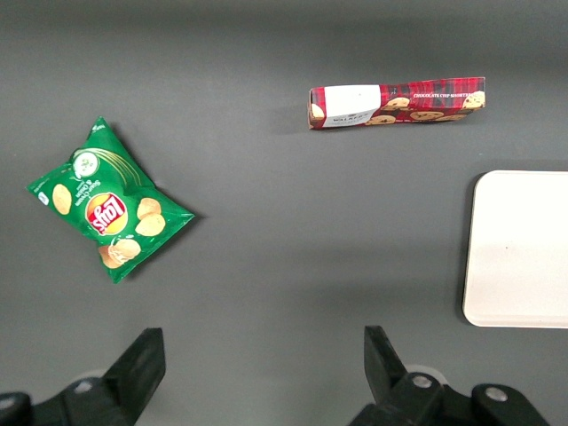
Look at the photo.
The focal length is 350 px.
Could you work out the distance between point [150, 134] and point [232, 264]? (in centimetres)

24.7

From the camera, how far is point [454, 58]? (in centimetres)

53.1

Point [454, 58] to point [178, 352], how far? (in centimetres)

66.7

Give the 3D distance separating point [403, 198] and point [305, 335]. (in centimetres)

28.7

Guess how far point [403, 198] is from the lens. (in centimetres)

56.3

Given 30 cm, is point [108, 40] nearer the camera than that? Return a boolean.

false

Estimate the camera's range to point [150, 134]. (in centimetres)

54.8

